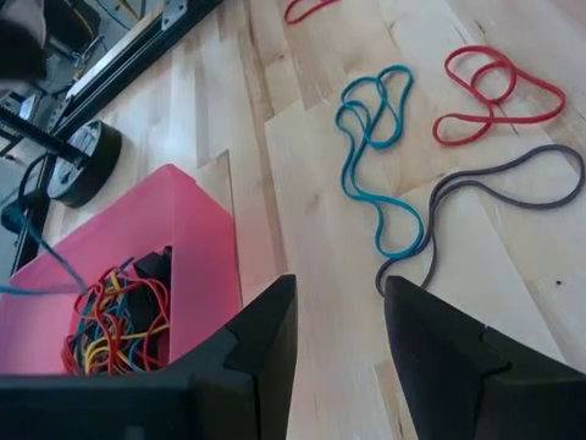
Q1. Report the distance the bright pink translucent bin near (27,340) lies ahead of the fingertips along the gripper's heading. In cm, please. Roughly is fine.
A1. approximately 22 cm

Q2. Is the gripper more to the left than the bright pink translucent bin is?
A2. no

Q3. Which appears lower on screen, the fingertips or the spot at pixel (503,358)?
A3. the spot at pixel (503,358)

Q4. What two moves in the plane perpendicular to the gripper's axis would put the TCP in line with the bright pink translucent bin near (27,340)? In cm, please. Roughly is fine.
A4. 28 cm left, 18 cm down

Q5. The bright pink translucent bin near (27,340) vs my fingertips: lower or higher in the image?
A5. lower

